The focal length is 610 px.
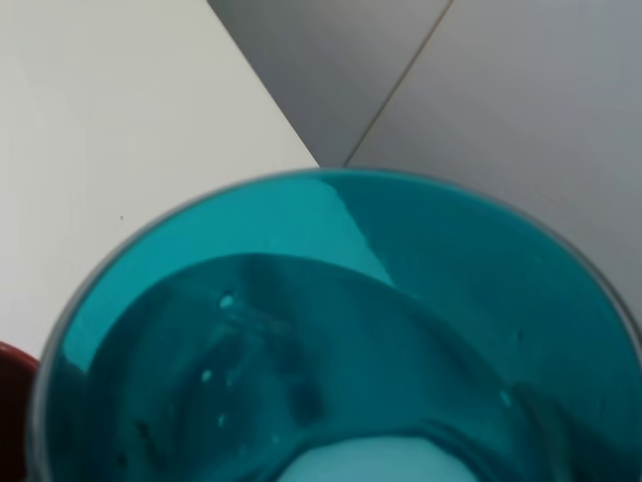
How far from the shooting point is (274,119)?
460 millimetres

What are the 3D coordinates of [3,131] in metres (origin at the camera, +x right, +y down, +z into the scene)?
(-0.176, -0.061, 0.339)

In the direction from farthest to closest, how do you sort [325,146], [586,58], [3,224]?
[325,146] > [586,58] > [3,224]

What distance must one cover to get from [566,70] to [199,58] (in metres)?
0.266

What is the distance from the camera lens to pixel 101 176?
349mm

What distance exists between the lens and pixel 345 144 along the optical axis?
594mm

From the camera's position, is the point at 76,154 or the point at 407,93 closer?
the point at 76,154

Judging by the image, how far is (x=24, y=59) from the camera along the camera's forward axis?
381mm

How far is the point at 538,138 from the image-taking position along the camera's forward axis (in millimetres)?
459

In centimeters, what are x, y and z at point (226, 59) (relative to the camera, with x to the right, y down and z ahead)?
(-7.6, -14.2, 47.9)

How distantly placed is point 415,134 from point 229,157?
0.636 feet

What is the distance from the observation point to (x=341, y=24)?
0.561 metres

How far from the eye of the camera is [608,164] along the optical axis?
0.429 m

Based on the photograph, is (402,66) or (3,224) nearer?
(3,224)

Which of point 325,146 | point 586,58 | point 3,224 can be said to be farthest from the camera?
point 325,146

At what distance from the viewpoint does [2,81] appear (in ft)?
1.192

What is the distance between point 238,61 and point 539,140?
0.239m

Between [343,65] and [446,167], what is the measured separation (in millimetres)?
142

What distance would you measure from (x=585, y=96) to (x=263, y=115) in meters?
0.229

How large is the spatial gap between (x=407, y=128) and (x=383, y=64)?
6.0 centimetres

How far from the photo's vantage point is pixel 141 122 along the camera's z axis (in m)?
0.392

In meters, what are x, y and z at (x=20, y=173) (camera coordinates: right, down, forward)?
(-0.160, -0.037, 0.326)
